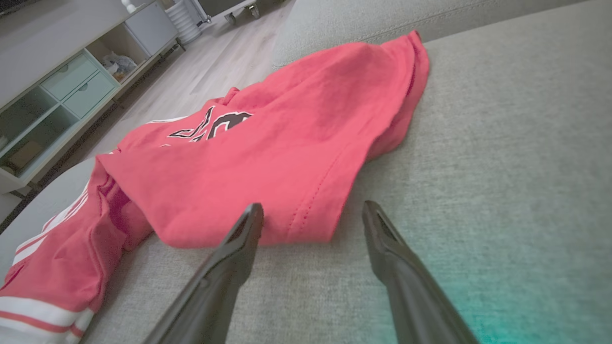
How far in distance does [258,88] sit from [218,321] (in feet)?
0.729

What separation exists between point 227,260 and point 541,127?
14.8 centimetres

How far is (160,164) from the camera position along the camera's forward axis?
0.509 feet

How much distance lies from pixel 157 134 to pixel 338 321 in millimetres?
313

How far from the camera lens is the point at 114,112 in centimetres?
214.6

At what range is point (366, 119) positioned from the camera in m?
0.151

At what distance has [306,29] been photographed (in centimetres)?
43.5

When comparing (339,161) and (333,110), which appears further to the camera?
(333,110)

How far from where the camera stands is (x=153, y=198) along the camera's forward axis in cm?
13.5

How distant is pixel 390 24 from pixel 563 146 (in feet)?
1.086

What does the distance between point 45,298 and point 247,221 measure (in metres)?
0.147

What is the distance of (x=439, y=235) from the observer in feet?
0.313

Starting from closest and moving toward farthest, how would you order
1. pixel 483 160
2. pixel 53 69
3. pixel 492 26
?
pixel 483 160, pixel 492 26, pixel 53 69

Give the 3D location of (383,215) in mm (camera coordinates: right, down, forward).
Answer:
(29, 17, 92)

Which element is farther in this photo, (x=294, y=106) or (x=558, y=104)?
(x=294, y=106)

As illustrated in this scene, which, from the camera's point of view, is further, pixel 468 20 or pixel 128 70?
pixel 128 70

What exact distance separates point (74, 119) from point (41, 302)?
83.30 inches

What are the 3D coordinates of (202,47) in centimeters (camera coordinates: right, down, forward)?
(-97.1, -116.7, 239.3)

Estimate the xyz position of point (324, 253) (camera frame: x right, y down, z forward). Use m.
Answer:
(0.008, 0.037, 0.109)

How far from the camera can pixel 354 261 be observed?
10.1 centimetres

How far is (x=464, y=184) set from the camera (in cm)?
10.6

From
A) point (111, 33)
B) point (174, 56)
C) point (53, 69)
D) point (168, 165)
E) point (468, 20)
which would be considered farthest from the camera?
point (174, 56)

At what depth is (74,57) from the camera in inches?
65.57
